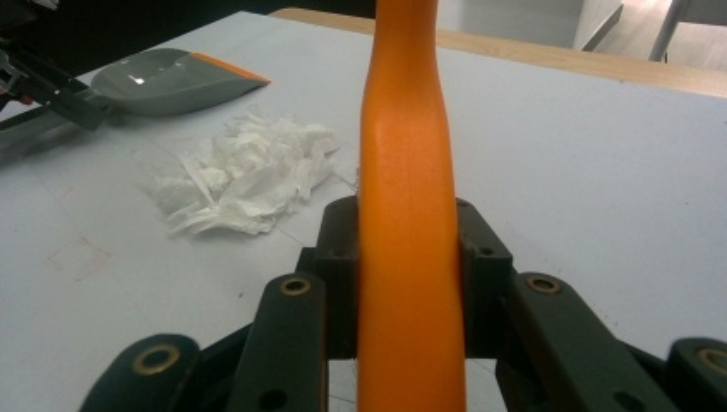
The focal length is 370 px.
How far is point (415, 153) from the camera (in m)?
0.09
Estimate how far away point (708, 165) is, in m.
0.25
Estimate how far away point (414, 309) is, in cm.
7.5
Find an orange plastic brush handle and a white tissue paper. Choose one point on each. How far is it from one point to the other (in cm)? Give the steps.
Orange plastic brush handle: pixel (410, 287), depth ≈ 7.7 cm
White tissue paper: pixel (244, 184), depth ≈ 25.6 cm
Difference in the image plane ≈ 9.6 cm
Depth difference = 25.6 - 7.7 = 17.9 cm
Total distance = √(difference in the image plane² + depth difference²) = √(9.6² + 17.9²) = 20.3 cm
